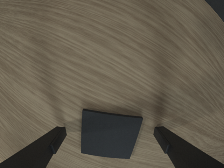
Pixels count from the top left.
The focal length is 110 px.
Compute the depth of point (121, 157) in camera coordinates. Maybe 97 mm.
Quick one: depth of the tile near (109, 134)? Roughly 92 mm.
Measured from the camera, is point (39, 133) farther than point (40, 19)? Yes.
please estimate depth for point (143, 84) Maybe 88 mm.
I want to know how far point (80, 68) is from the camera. It's 86 mm away.
